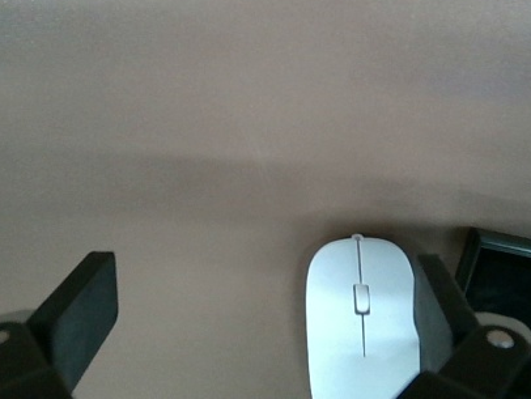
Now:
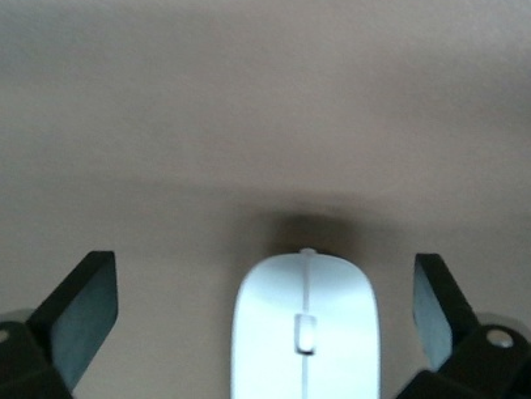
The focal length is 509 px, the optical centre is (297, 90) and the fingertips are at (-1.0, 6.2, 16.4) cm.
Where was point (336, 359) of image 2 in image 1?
[389, 317]
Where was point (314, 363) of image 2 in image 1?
[370, 321]
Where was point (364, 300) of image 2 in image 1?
[406, 271]
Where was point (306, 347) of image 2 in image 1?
[363, 308]
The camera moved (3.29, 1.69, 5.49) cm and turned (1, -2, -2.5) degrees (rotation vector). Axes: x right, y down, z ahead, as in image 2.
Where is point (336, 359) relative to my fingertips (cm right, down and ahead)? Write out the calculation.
Match in image 1: (389, 317)
Lens distortion: small
Without the rotation = (389, 317) rotated by (-1, 2, 2.5) degrees = (398, 334)
Shift in x = 398 - 336 = 62 px
Pixels from centre = 398 - 297 = 101 px
Depth = (focal length × move right - pixels from centre × move ahead) / shift = (509 × 3.29 - 101 × 5.49) / 62 = (1674.61 - 554.49) / 62 = 1120.12 / 62 = 18.1 cm
Right of the camera = (x - centre x) × depth / focal length = (336 - 297) × 18.1 / 509 = 1.4 cm
Down from the camera = (y - centre y) × depth / focal length = (359 - 90) × 18.1 / 509 = 9.6 cm
From the fingertips = (right, down, depth) - fingertips = (1.4, 9.6, 18.1) - (-1.0, 6.2, 16.4) = (2.4, 3.4, 1.7) cm
Is that point where the fingertips would close? no
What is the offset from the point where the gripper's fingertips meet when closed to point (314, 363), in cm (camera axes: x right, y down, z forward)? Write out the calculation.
Match in image 1: (370, 321)
Lens distortion: small
Without the rotation = (370, 321) rotated by (-1, 2, 2.5) degrees = (378, 336)
Shift in x = 378 - 314 = 64 px
Pixels from centre = 378 - 297 = 81 px
Depth = (focal length × move right - pixels from centre × move ahead) / shift = (509 × 3.29 - 81 × 5.49) / 64 = (1674.61 - 444.69) / 64 = 1229.92 / 64 = 19.2 cm
Right of the camera ≈ 0.7 cm
Down from the camera ≈ 10.5 cm
From the fingertips = (right, down, depth) - fingertips = (0.7, 10.5, 19.2) - (-1.0, 6.2, 16.4) = (1.7, 4.3, 2.8) cm
Is that point where the fingertips would close? no
